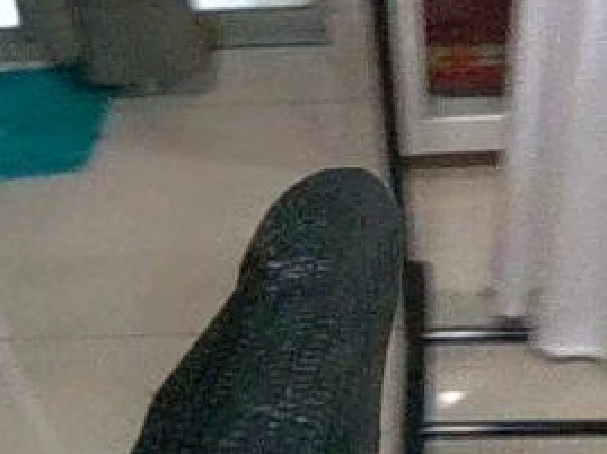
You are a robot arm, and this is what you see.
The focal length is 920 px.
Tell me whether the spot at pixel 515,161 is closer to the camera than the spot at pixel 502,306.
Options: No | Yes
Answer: Yes
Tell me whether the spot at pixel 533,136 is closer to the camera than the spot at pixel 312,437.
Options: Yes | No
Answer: No
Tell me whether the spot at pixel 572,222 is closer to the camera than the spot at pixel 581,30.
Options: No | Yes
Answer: No
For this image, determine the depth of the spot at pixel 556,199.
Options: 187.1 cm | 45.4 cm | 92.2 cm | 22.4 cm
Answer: 92.2 cm
